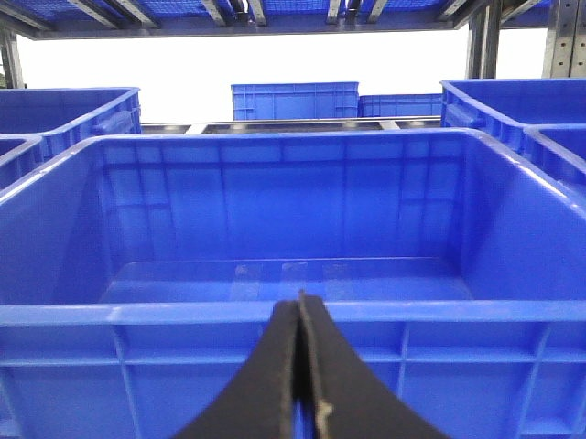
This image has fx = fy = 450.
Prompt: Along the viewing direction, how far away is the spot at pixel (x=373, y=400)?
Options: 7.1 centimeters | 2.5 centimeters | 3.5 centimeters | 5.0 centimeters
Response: 7.1 centimeters

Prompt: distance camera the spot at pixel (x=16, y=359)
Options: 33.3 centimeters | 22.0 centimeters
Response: 22.0 centimeters

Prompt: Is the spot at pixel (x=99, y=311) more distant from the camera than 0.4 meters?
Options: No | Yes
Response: No

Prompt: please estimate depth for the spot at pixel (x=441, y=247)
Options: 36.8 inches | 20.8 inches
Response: 20.8 inches

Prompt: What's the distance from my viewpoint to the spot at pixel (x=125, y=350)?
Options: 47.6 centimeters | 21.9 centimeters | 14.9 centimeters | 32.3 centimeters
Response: 21.9 centimeters

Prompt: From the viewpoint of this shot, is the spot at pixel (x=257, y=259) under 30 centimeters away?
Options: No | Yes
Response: No

